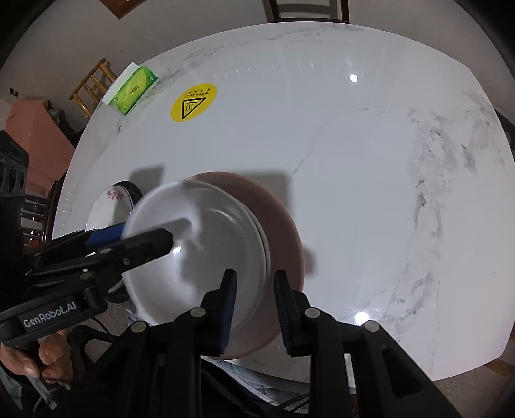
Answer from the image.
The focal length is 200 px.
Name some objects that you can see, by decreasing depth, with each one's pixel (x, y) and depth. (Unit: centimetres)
- green tissue pack: [125, 91]; 33.2 cm
- pink plate: [281, 233]; 12.9 cm

